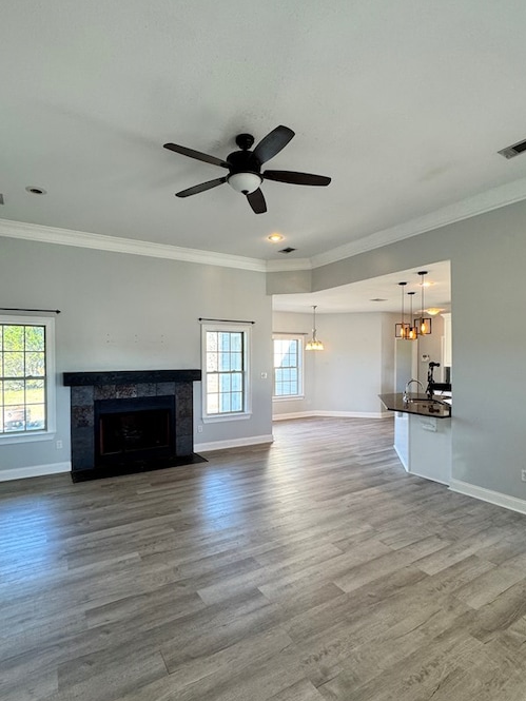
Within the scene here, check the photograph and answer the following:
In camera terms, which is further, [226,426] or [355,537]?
[226,426]

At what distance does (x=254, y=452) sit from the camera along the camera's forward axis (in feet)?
19.9

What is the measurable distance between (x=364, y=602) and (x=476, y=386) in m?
2.73

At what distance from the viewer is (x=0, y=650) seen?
191 centimetres

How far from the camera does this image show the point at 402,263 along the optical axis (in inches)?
196

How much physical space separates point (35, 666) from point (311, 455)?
178 inches

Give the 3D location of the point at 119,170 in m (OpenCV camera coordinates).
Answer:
(-1.31, -1.63, 3.39)

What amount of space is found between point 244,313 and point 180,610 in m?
4.83

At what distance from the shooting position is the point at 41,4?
6.02ft

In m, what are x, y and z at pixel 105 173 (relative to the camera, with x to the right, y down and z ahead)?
(-1.46, -1.63, 3.46)

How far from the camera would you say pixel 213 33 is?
2.01 metres

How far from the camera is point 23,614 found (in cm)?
219

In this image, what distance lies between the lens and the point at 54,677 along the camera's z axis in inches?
69.1

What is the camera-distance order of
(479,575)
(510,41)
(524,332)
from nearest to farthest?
(510,41)
(479,575)
(524,332)

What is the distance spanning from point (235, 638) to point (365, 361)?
8235 mm

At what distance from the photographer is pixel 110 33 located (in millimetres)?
1991

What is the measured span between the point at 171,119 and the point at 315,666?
3.47m

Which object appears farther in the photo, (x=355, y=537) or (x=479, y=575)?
(x=355, y=537)

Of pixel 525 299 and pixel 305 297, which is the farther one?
pixel 305 297

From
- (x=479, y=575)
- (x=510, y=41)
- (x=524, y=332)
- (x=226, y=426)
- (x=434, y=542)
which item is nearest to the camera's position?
(x=510, y=41)

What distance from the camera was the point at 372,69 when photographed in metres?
2.27

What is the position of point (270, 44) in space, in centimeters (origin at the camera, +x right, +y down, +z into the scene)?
(4, -168, 210)

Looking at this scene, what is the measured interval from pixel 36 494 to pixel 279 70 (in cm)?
465
